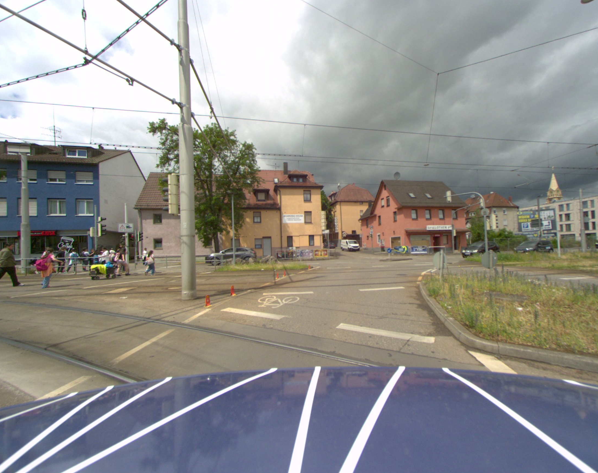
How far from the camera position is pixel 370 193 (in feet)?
194

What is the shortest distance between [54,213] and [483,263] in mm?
35204

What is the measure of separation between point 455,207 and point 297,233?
880 inches

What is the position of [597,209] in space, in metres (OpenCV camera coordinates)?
(89.32, -8.23, 67.28)

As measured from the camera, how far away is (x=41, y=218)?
2568 cm

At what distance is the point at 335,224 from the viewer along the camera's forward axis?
6013cm

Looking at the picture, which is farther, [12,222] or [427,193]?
[427,193]

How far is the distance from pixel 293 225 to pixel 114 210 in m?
19.6

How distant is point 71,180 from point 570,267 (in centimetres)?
4014

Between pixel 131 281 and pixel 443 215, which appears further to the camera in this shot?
pixel 443 215

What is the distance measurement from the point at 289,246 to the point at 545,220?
48.0 meters

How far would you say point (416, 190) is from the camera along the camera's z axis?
3496cm

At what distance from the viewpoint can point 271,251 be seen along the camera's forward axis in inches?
1142

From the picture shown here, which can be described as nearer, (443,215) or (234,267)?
(234,267)

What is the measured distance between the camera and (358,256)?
30.8 meters

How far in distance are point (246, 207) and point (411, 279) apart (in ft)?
70.2

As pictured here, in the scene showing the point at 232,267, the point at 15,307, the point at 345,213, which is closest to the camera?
the point at 15,307

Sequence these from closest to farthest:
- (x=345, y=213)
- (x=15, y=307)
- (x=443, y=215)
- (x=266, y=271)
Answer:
(x=15, y=307) < (x=266, y=271) < (x=443, y=215) < (x=345, y=213)

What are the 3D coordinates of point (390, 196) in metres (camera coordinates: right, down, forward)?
(13.51, -5.75, 35.16)

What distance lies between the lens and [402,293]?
7554mm

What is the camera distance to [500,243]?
36.2m

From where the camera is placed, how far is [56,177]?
85.9 feet

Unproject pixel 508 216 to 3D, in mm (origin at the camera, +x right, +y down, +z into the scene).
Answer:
(56067, -5302, 61738)
